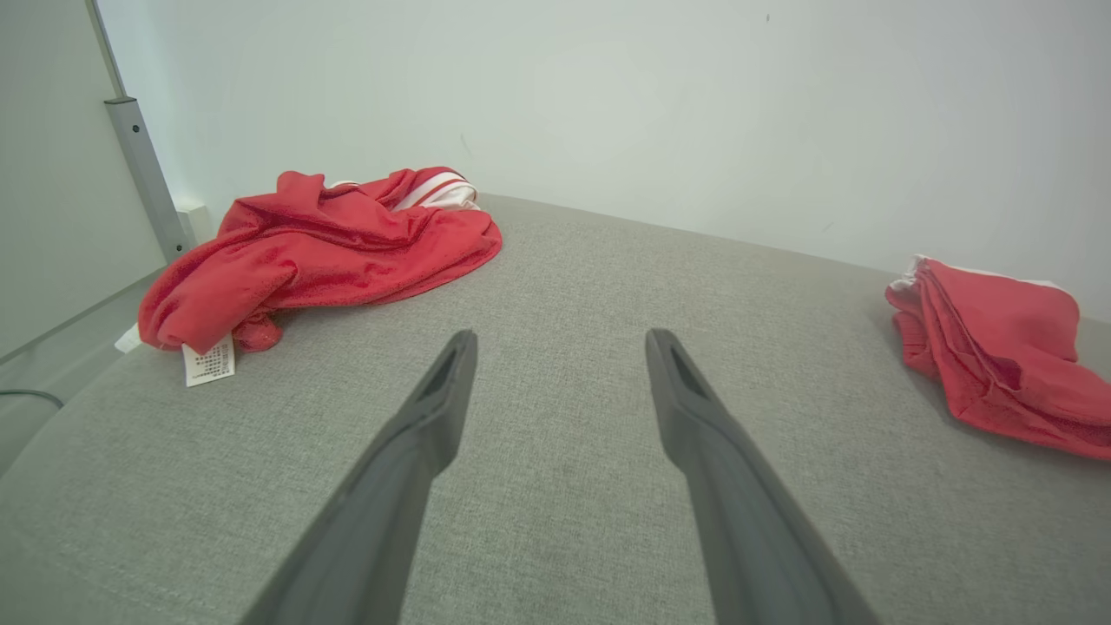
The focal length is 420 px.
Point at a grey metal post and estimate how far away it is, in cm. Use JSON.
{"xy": [143, 166], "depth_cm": 70.4}
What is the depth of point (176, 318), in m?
0.224
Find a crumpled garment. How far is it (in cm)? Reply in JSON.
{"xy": [321, 252], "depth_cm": 28.0}
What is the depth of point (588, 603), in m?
0.182
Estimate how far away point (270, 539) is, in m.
0.190
